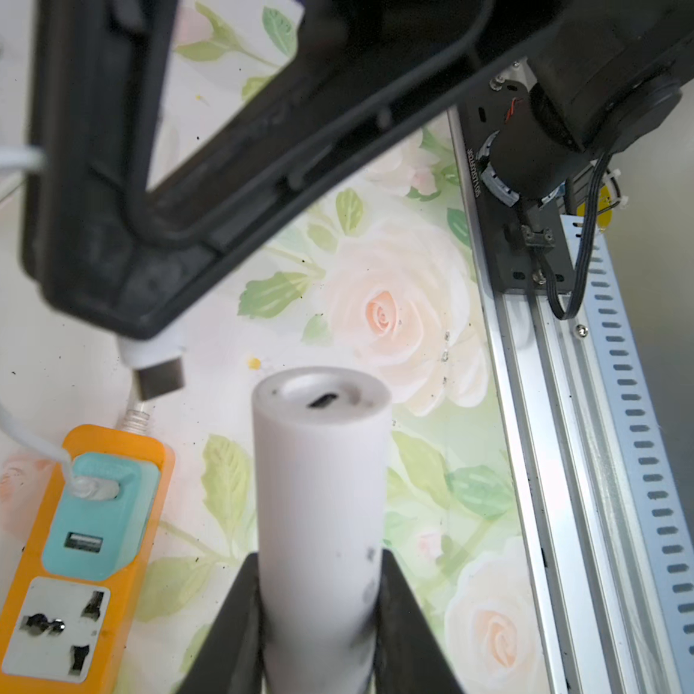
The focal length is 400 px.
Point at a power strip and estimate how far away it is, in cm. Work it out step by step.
Pixel: (48, 676)
Edge pixels: (19, 565), (134, 606)
Size in pixels = sqrt((134 - 19)^2 + (606 - 565)^2) = 122 px
Physical size: about 5.3 cm
Depth = focal length * physical size / size in pixels = 400 * 5.3 / 122 = 17.4 cm
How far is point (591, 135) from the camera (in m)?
0.260
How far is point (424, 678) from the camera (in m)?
0.061
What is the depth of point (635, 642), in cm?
25.4
